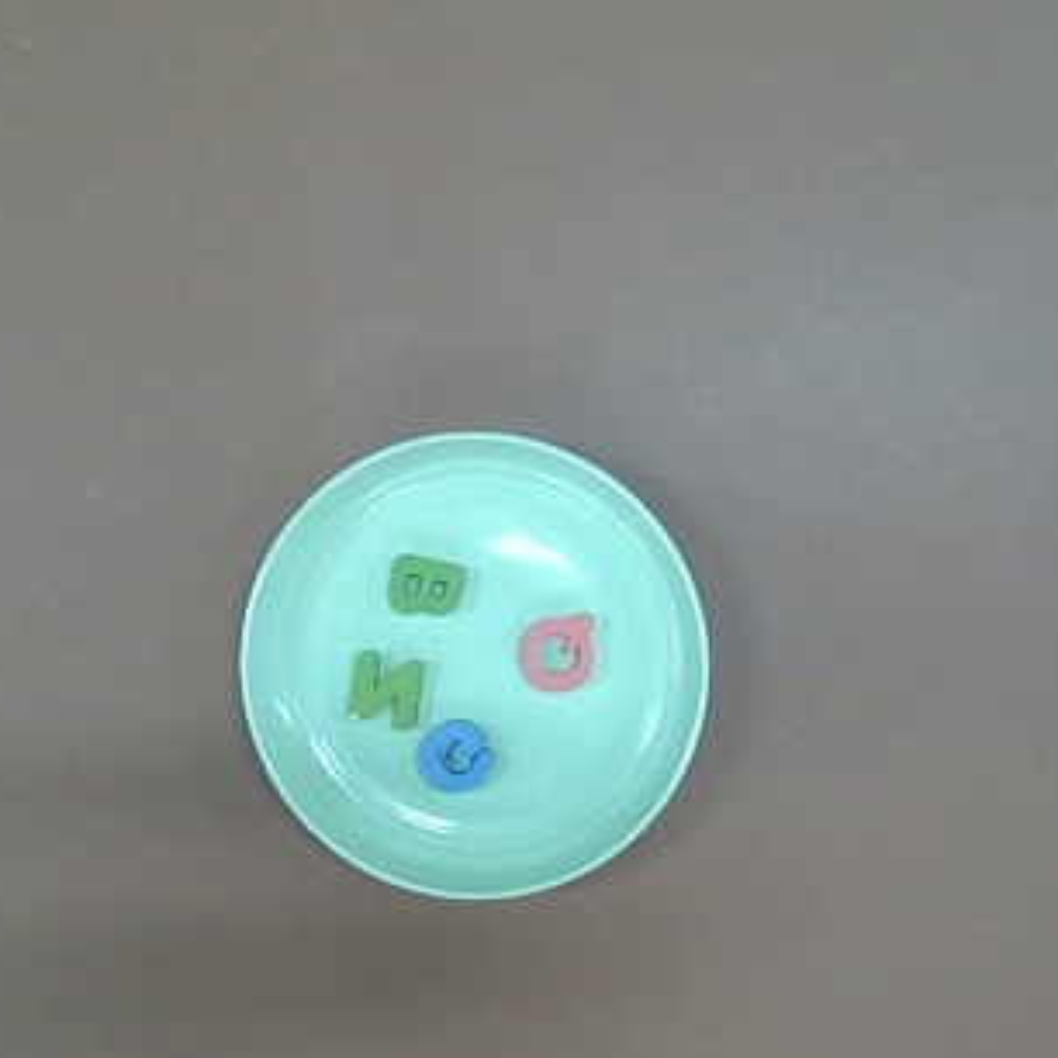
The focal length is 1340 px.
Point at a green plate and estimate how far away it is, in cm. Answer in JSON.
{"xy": [475, 641], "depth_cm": 58.5}
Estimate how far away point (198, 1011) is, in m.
0.612
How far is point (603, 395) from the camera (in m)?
0.574
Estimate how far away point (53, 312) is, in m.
0.578
